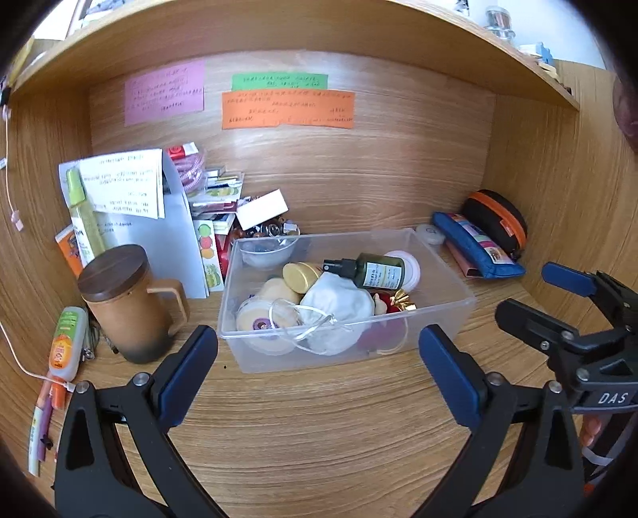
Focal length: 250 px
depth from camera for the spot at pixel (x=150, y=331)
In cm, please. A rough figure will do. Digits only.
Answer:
20
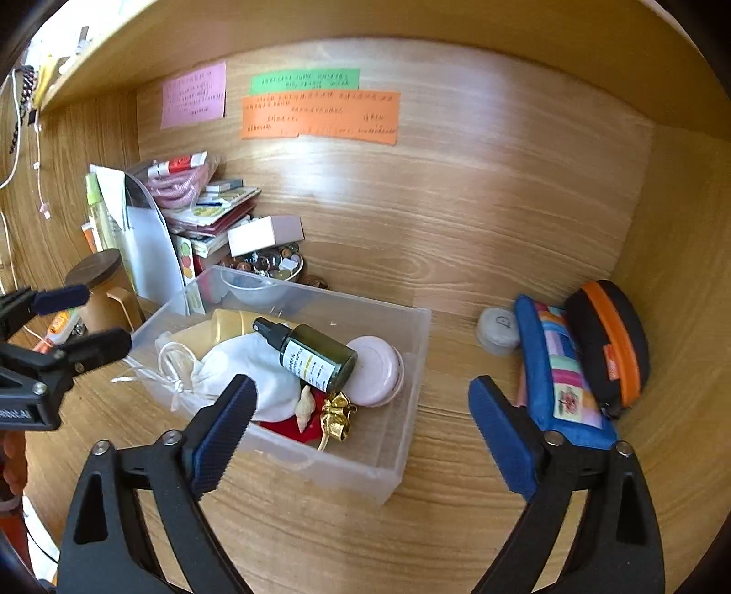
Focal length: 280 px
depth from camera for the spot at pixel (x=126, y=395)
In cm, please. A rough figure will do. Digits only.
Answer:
22
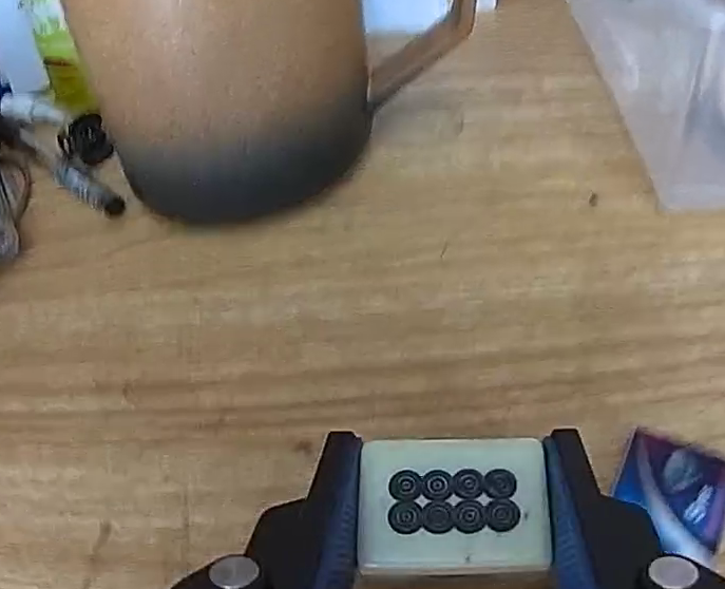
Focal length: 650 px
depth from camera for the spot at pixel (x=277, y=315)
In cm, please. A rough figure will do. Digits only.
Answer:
18
